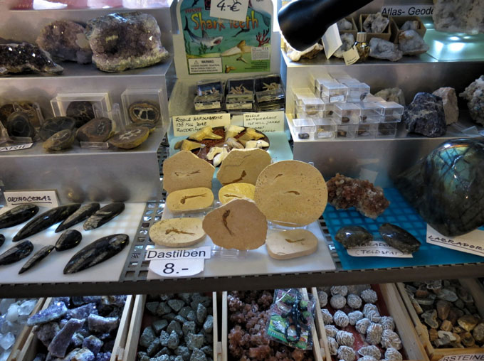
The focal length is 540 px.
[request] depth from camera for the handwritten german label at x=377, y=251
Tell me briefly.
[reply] Approximately 65.8cm.
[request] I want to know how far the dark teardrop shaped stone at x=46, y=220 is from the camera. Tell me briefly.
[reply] Around 70.9cm.
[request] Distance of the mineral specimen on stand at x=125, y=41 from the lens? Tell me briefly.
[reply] Maybe 77.3cm.
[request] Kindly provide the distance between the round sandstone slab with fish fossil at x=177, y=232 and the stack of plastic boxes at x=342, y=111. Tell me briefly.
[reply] About 28.0cm apart.
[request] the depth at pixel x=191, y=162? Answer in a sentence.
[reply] Its depth is about 72.8cm.
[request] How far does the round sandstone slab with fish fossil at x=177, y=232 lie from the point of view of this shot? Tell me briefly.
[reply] 68.4cm.
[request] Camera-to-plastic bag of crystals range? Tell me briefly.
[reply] About 77.5cm.
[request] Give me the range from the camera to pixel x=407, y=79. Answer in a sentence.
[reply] It's 81.8cm away.
